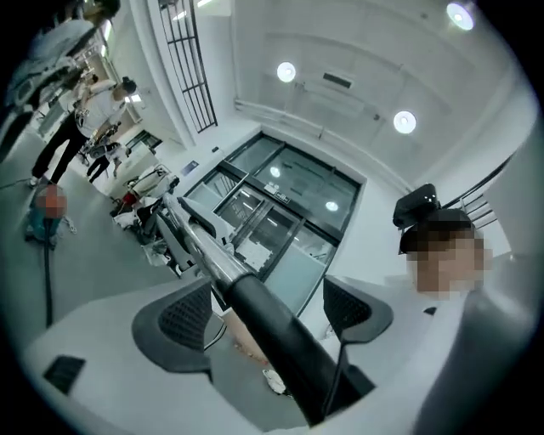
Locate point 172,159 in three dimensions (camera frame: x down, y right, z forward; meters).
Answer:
(-1.703, -2.970, 3.129)

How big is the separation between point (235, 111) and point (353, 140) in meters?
4.296

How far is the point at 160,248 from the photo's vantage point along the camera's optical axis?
219.2 centimetres

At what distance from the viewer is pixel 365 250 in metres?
2.323

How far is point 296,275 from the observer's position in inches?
97.52

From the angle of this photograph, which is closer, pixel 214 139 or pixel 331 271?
pixel 331 271

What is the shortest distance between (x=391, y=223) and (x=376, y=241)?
0.819m

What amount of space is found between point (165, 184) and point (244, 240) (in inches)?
87.32

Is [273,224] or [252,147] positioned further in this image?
[252,147]

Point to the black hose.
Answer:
(280, 340)

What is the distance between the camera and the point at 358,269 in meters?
2.173

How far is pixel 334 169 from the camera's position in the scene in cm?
355.8

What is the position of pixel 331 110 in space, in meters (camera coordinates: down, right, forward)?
(-2.990, 1.694, 2.855)

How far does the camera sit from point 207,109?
3.079m

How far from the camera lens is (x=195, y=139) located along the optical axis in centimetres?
323.9

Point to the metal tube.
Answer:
(200, 241)

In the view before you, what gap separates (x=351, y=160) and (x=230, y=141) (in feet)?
12.057

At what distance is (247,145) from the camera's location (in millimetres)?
3951
